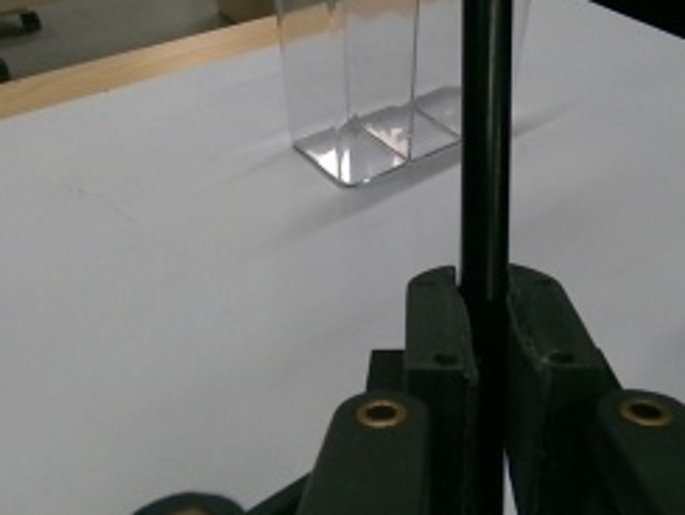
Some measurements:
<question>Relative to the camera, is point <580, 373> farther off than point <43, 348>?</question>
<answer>Nope</answer>
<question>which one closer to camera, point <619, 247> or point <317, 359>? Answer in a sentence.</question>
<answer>In this photo, of point <619, 247> and point <317, 359>, the one closer to the camera is point <317, 359>.</answer>
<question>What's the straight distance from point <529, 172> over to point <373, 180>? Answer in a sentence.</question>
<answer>The estimated distance from point <373, 180> to point <529, 172> is 8.8 cm.</answer>
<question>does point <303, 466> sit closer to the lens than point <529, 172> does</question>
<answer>Yep</answer>
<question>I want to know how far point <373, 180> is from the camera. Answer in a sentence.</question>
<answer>Measured from the camera, point <373, 180> is 33.2 cm away.</answer>
